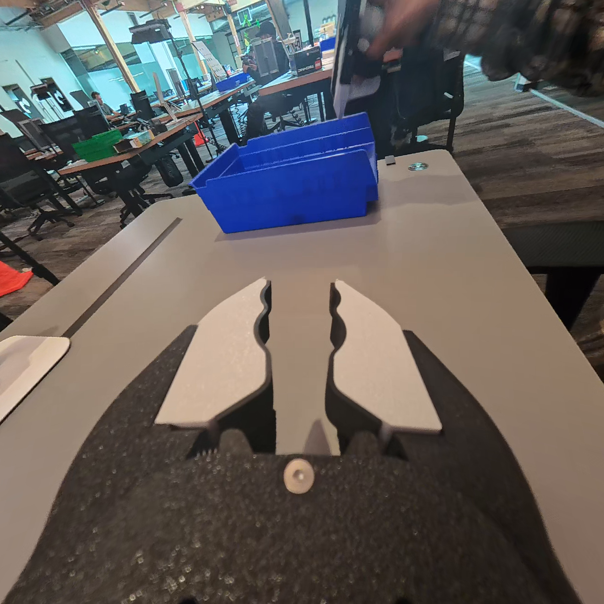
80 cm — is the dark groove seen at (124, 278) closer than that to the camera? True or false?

true

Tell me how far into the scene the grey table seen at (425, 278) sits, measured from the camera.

29 cm

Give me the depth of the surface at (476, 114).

273 cm

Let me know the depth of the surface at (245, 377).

7 cm

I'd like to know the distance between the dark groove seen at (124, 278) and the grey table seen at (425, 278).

49 cm

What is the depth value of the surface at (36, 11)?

478 cm

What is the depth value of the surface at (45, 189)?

318 cm

